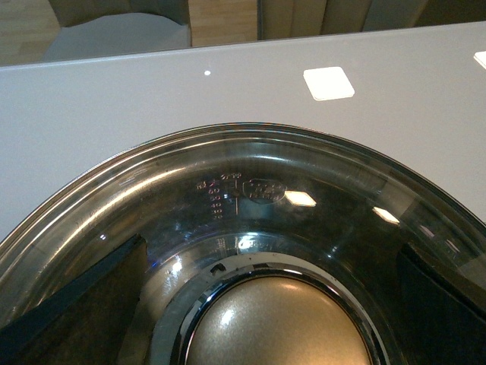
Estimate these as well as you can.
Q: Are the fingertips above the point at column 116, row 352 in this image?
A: yes
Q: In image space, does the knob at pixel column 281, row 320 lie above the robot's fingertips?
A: no
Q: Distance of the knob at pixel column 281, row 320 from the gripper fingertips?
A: 2.8 centimetres
